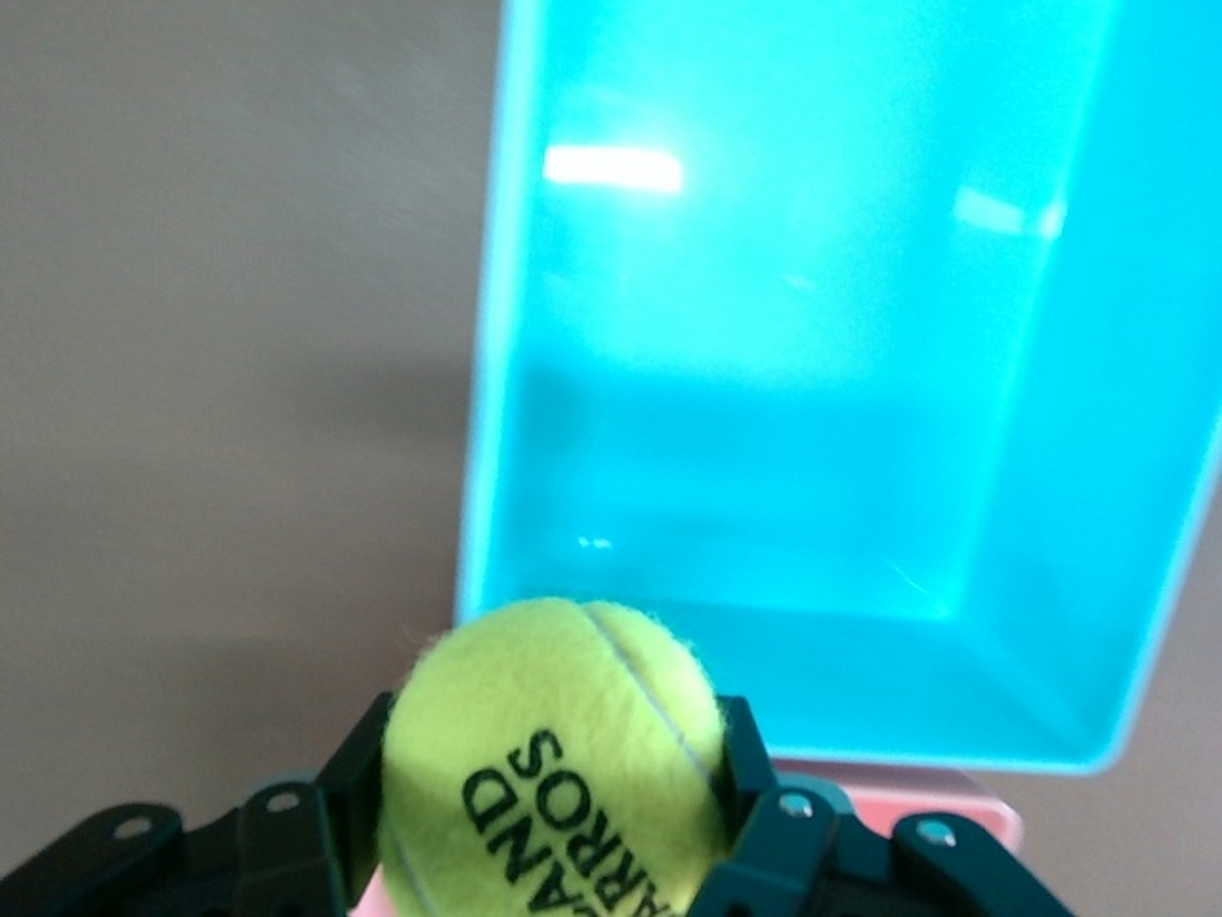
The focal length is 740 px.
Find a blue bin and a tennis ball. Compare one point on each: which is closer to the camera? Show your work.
Blue bin: at (850, 352), depth ≈ 32.6 cm
Tennis ball: at (554, 740), depth ≈ 11.5 cm
Comparison: 11.5 < 32.6
Answer: tennis ball
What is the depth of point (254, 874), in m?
0.094
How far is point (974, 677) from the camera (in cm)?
32.8
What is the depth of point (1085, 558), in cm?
28.7
